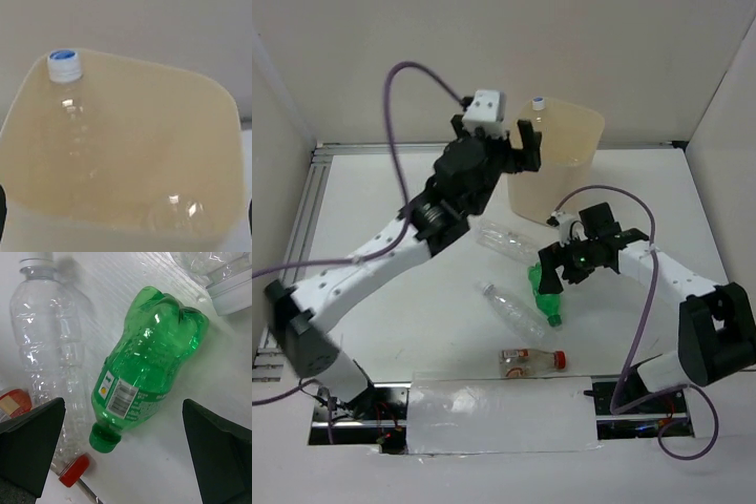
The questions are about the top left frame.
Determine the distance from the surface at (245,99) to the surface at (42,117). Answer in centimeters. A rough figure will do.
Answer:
50
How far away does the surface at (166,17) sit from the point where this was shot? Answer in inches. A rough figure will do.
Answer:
25
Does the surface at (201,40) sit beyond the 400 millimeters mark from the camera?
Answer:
yep
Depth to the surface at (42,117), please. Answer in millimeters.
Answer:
457
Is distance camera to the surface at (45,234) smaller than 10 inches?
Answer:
nope
